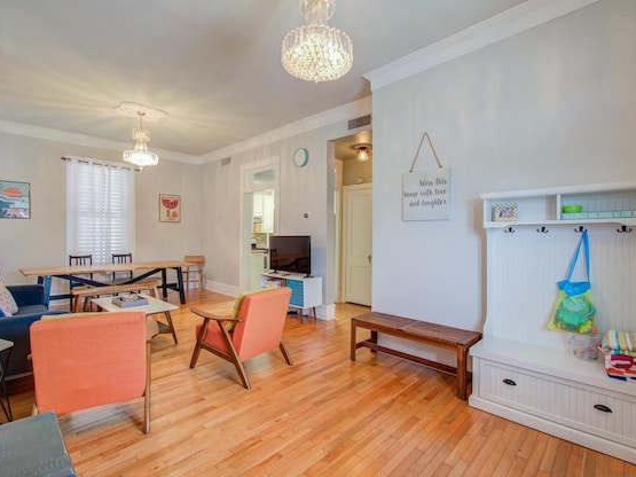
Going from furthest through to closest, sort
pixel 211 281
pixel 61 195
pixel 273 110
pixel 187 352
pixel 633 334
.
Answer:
1. pixel 211 281
2. pixel 61 195
3. pixel 273 110
4. pixel 187 352
5. pixel 633 334

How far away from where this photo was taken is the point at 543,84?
2498 millimetres

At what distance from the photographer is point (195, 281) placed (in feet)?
24.2

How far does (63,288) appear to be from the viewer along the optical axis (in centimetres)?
571

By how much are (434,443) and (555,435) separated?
0.80m

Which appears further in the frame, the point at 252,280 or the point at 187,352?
the point at 252,280

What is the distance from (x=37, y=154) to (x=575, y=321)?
7.56 m

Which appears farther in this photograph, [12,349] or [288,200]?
[288,200]

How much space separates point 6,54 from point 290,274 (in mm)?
3945

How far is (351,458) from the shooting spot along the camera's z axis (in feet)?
6.24

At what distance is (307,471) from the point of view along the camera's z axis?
178 cm

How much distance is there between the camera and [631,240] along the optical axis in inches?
84.7

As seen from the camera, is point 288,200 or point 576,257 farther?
point 288,200

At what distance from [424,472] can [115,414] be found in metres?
2.13

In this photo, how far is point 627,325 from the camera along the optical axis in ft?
7.11

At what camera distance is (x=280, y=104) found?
443 centimetres

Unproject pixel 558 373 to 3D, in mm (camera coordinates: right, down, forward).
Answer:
(1552, 869, 2097)

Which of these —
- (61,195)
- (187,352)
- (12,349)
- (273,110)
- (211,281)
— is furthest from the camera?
(211,281)

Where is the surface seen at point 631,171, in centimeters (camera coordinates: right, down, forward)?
(209, -45, 216)

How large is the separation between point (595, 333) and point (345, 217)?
423cm

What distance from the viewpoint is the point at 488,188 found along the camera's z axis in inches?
109

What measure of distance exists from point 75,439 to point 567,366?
3.21m

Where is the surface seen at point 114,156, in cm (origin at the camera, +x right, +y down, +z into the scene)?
(-394, -158, 626)
